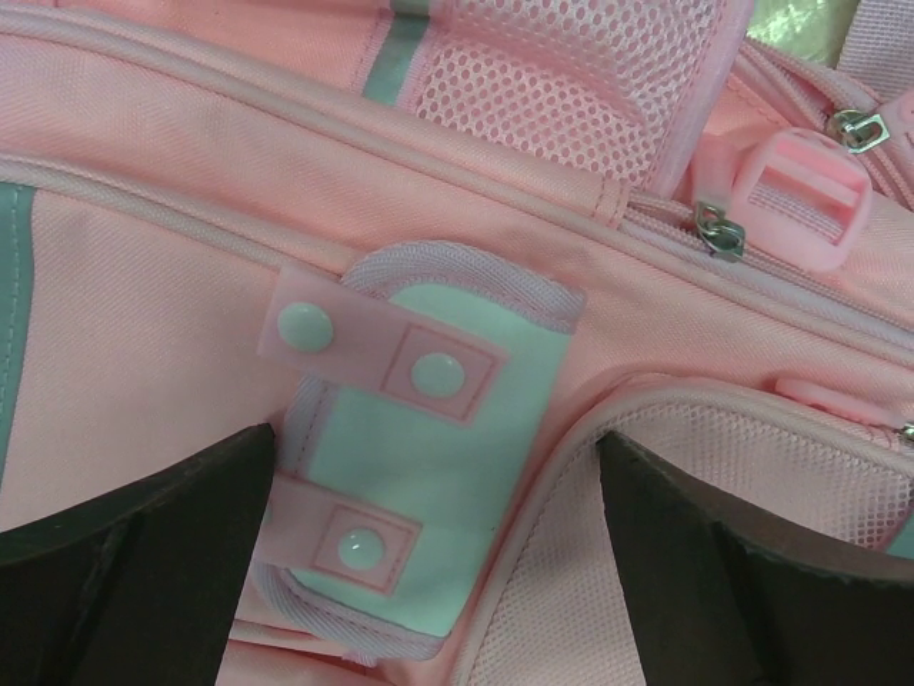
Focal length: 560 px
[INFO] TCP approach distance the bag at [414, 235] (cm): 3
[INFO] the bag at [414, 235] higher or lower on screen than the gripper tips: higher
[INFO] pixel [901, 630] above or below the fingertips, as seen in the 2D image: below
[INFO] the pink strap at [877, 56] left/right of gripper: right
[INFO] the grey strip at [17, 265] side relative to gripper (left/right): left
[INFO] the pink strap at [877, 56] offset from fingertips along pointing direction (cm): 8
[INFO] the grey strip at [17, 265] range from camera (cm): 12
